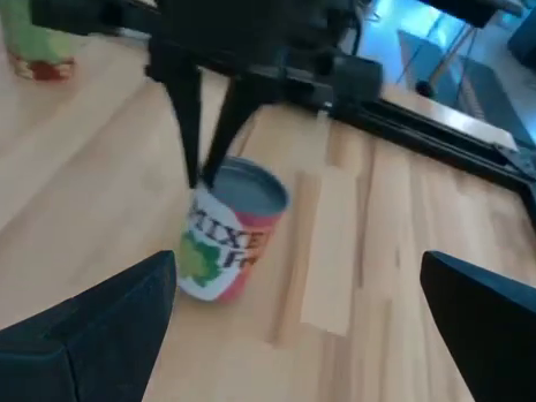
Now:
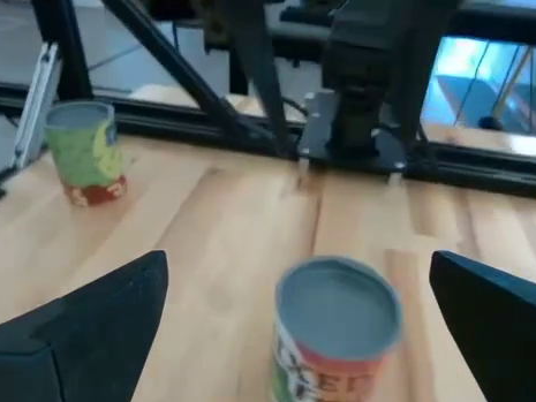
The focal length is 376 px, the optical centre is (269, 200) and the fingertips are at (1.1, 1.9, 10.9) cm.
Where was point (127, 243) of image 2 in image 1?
[72, 123]
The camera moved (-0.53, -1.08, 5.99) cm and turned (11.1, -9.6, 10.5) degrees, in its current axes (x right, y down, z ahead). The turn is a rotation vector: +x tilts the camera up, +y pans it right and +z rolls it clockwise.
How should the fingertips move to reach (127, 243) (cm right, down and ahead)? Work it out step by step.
In image 1: (72, 123)
Lens distortion: small, but there's too little parallax to triangulate reliably
Depth ≈ 33.1 cm
Right of the camera = (x - centre x) * depth / focal length = (127 - 269) * 33.1 / 376 = -12.5 cm
Down from the camera = (y - centre y) * depth / focal length = (243 - 200) * 33.1 / 376 = 3.8 cm
From the fingertips = (right, down, depth) - fingertips = (-12.5, 3.8, 33.1) - (1.1, 1.9, 10.9) = (-13.6, 1.9, 22.2) cm
Is that point where the fingertips would close? no
